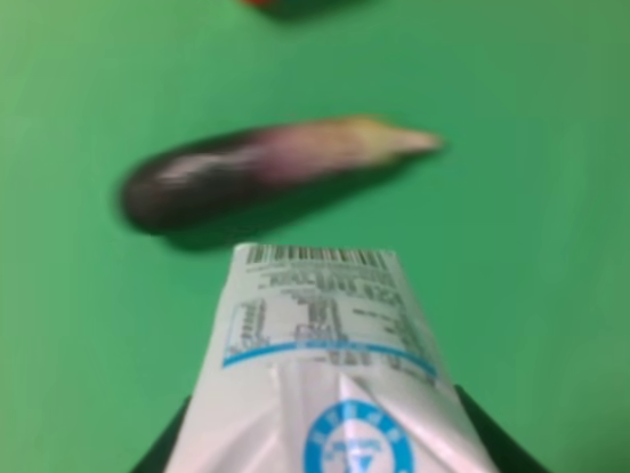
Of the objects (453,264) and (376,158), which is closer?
(376,158)

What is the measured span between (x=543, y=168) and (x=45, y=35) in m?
0.265

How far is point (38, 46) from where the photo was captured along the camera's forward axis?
37.4cm

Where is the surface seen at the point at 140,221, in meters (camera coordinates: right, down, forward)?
(-0.080, -0.007, 0.318)

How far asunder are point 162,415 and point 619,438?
0.214 m

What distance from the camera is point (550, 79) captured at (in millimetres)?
332

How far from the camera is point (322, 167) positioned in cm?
28.9

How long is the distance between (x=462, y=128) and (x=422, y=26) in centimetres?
5.4

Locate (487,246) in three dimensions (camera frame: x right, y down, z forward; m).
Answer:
(0.083, 0.005, 0.338)

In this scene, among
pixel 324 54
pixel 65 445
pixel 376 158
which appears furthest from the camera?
pixel 65 445

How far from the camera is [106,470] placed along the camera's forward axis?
14.16 inches

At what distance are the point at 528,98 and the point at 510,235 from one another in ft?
0.215

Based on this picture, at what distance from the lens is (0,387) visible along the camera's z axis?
0.384 m

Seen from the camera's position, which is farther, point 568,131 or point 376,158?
point 568,131

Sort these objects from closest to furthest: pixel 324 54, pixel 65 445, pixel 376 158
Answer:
pixel 376 158, pixel 324 54, pixel 65 445

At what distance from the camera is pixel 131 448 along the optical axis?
35.5 centimetres

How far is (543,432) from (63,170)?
0.897 feet

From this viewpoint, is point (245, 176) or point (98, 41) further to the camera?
point (98, 41)

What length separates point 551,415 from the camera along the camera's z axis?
32.3 centimetres

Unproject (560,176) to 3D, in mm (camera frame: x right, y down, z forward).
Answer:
(114, -28, 328)

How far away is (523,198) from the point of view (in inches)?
13.14

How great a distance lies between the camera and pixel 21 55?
1.240 ft

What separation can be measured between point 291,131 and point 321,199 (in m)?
0.059
